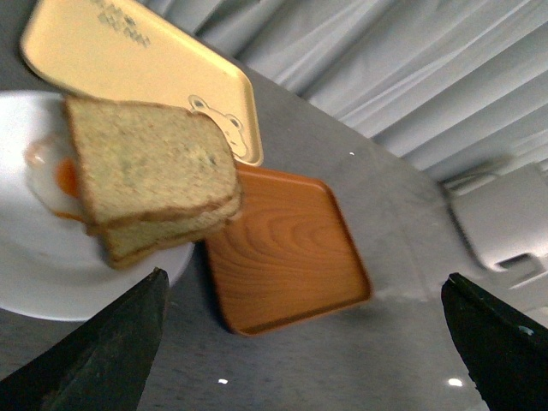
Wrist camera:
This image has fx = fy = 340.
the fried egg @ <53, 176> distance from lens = 10.5 in
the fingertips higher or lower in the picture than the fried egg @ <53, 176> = lower
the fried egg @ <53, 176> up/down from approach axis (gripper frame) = down by 1.6 in
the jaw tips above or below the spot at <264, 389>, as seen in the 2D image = above
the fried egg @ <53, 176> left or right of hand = left
